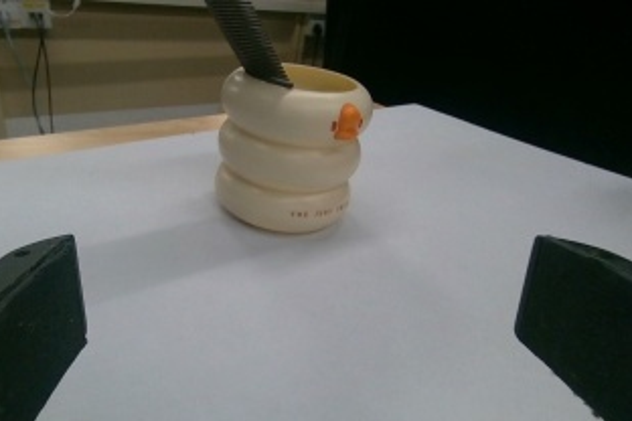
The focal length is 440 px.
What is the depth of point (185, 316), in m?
0.237
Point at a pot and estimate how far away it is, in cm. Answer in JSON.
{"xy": [290, 160], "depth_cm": 28.1}
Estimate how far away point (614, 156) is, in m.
1.028
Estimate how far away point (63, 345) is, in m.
0.084
